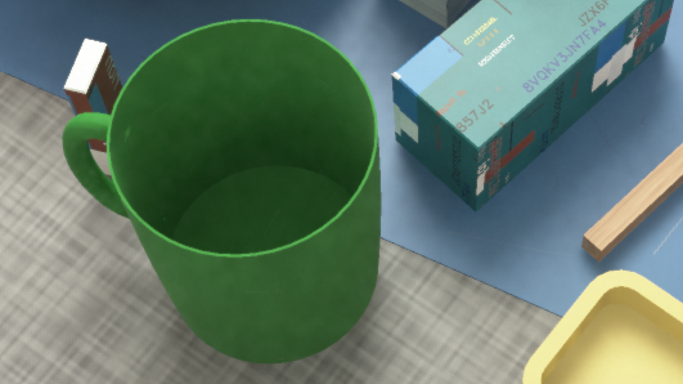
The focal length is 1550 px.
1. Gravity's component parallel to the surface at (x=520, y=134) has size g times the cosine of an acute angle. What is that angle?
0 degrees
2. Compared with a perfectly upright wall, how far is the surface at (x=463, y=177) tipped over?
0 degrees
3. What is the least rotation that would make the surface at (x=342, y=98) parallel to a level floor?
89 degrees
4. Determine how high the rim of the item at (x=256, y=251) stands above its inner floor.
10.7 centimeters
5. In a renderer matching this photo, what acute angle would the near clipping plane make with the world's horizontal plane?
27 degrees
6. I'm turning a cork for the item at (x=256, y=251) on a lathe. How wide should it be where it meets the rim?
9.5 centimeters
